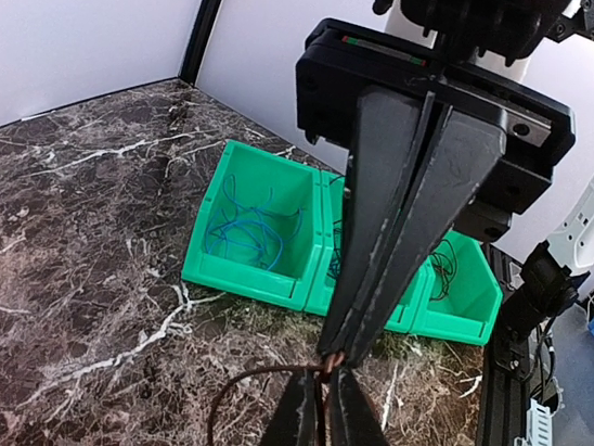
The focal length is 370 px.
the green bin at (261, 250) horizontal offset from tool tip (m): left: 0.064
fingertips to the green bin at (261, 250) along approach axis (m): 0.293
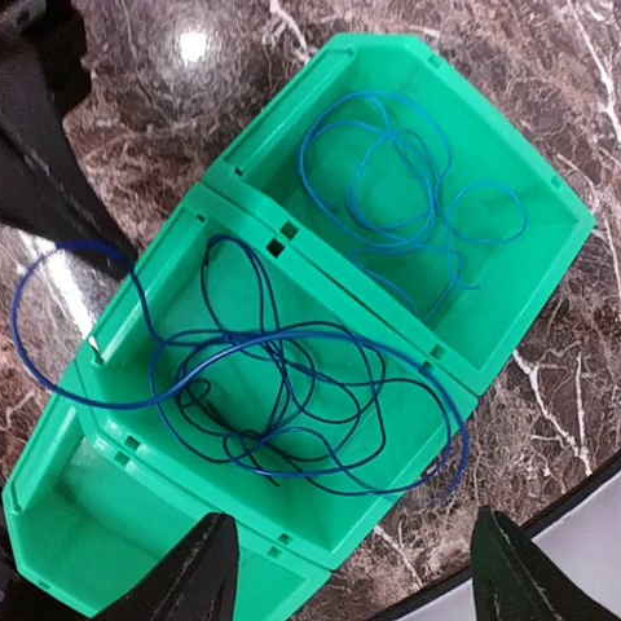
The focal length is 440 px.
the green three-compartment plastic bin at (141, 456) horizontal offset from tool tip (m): left: 0.098
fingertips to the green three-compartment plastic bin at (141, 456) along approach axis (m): 0.073
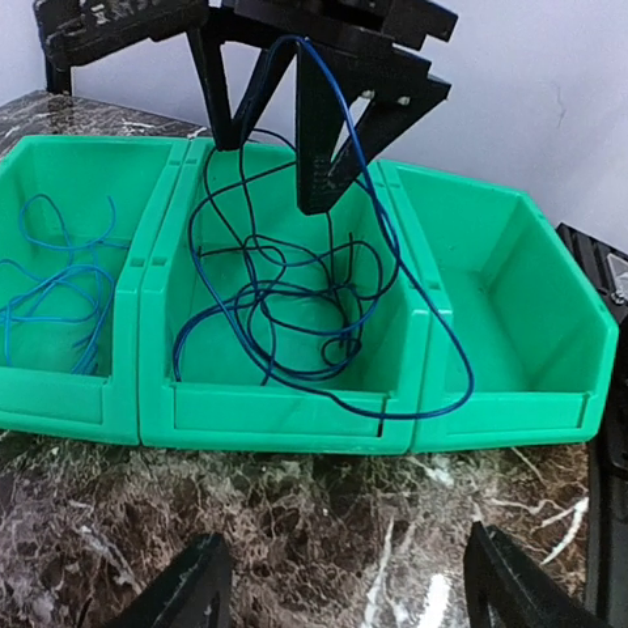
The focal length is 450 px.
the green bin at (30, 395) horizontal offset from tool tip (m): left: 0.136
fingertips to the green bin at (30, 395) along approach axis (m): 0.070
